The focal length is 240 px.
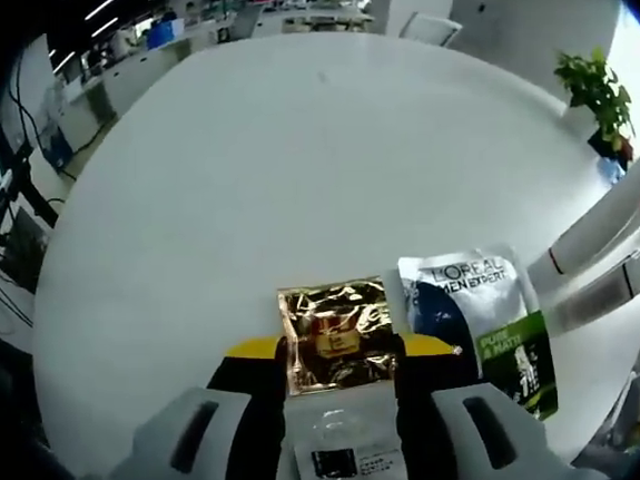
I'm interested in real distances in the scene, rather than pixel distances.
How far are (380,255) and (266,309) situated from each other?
81mm

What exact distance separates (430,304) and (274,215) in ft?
0.41

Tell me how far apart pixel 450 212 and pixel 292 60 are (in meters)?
0.43

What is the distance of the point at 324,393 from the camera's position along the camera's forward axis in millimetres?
110

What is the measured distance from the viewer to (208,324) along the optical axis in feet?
0.42

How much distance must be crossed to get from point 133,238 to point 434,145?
1.035 feet

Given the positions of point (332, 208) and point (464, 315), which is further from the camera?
point (332, 208)

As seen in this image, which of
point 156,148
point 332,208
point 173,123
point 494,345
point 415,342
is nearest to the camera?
point 415,342

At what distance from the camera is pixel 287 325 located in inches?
5.04

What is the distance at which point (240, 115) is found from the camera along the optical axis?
25.3 centimetres

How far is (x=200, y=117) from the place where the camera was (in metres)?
0.26

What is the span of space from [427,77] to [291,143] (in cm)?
36.2

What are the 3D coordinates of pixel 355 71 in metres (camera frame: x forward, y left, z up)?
(0.337, -0.059, 0.298)

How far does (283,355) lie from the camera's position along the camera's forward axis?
8.9cm

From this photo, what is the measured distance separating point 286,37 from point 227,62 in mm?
311

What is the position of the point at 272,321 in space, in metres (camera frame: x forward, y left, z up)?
(0.132, 0.029, -0.048)

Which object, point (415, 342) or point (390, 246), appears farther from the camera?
point (390, 246)

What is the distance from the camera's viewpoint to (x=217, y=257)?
0.503 feet

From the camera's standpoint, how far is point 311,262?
152 millimetres

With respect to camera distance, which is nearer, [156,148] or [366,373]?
[366,373]

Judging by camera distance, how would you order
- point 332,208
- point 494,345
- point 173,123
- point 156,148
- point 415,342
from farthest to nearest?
point 173,123 > point 156,148 > point 332,208 > point 494,345 > point 415,342

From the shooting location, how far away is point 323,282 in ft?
0.47

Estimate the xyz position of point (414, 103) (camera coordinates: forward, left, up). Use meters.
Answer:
(0.275, -0.133, 0.195)
